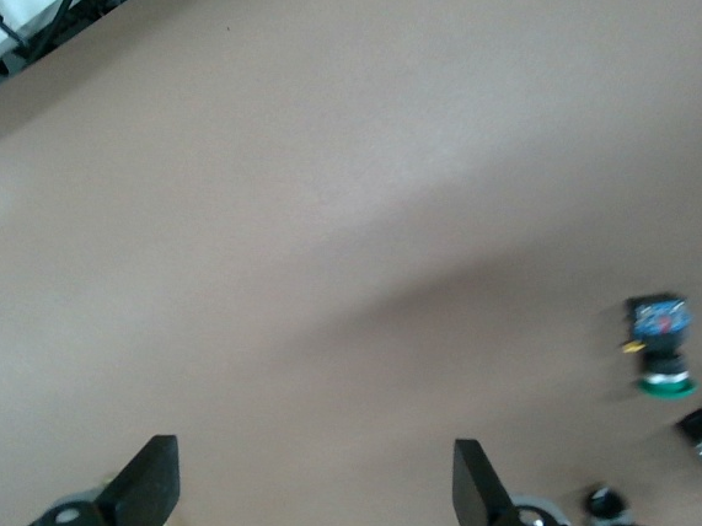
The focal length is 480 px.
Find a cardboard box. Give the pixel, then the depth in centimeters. I can't spot any cardboard box.
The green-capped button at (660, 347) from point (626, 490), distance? approx. 14.7 centimeters
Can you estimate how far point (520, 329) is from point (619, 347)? approx. 8.2 centimeters
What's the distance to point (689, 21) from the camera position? approx. 35.0 centimeters
